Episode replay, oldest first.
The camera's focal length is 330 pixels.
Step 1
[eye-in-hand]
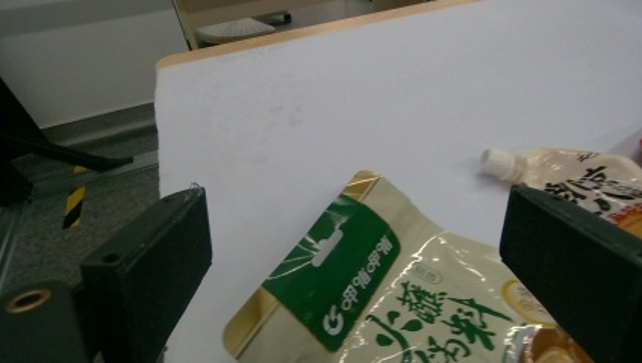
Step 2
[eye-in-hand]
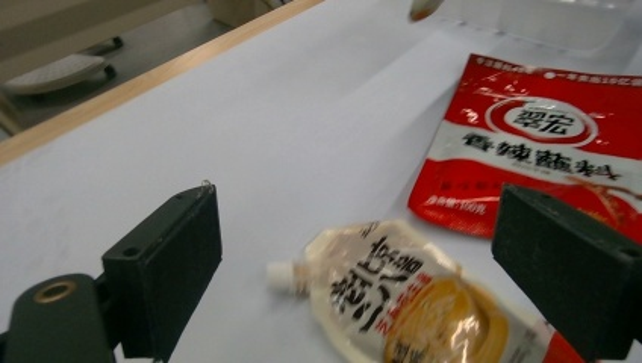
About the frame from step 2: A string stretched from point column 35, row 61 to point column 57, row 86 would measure 0.469 meters.
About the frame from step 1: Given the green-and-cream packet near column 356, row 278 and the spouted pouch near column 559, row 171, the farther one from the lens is the spouted pouch.
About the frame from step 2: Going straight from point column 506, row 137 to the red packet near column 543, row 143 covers 0.027 meters.
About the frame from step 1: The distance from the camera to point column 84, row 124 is 1.322 meters.
